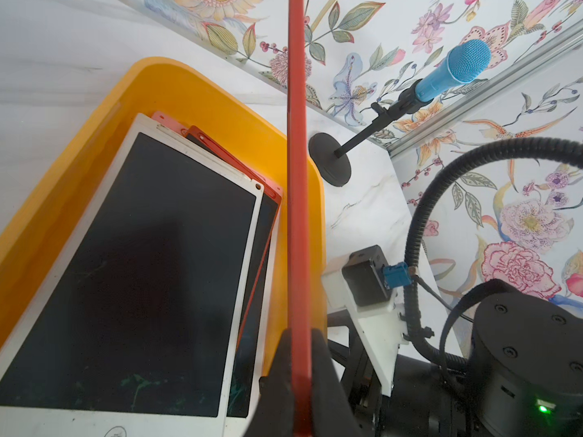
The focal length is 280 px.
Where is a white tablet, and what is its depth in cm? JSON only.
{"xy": [112, 365], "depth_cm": 17.9}
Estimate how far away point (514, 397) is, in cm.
13.4
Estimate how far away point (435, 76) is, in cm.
40.4
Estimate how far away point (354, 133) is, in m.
0.708
